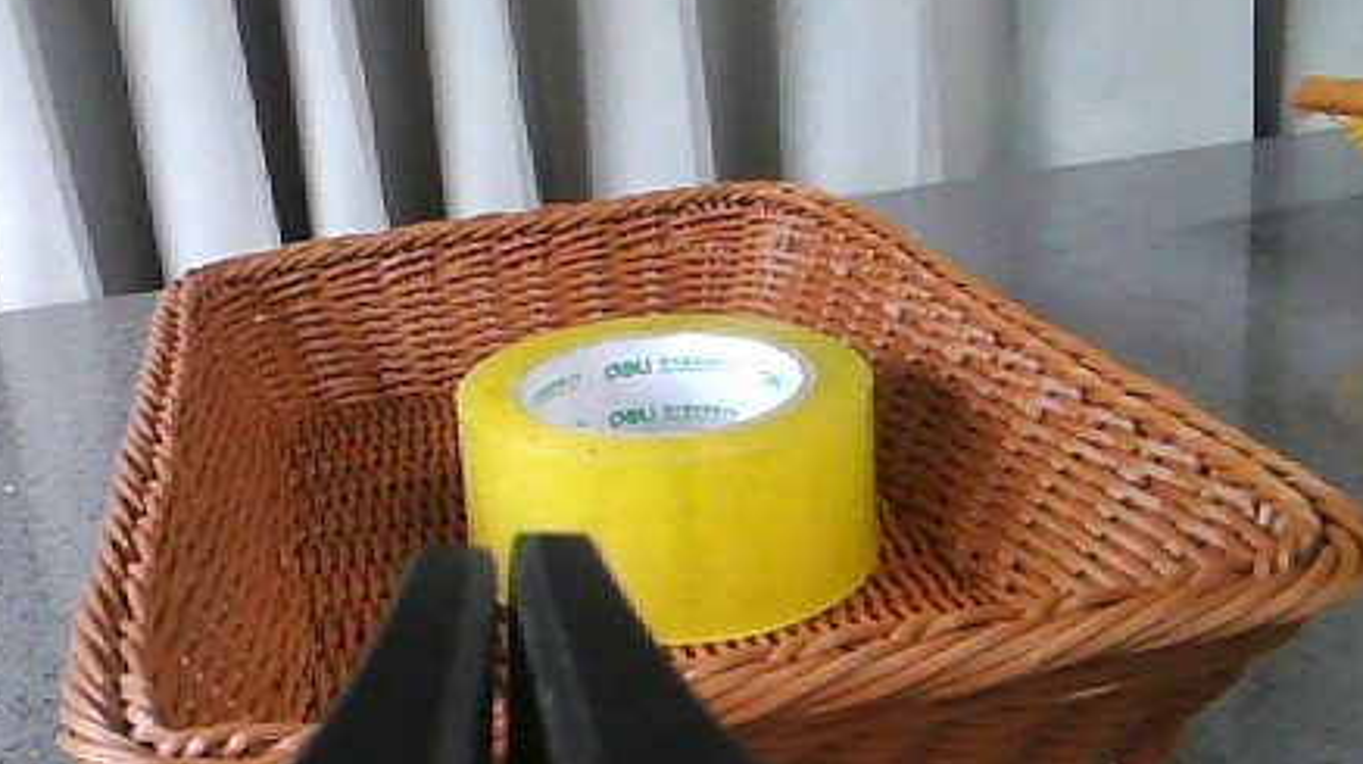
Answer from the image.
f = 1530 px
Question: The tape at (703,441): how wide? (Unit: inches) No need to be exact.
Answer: 4 inches

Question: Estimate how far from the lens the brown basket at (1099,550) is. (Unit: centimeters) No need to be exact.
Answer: 35 centimeters

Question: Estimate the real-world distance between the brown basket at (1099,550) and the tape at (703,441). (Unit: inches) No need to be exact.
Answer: 4 inches

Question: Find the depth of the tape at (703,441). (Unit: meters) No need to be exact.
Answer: 0.36 meters

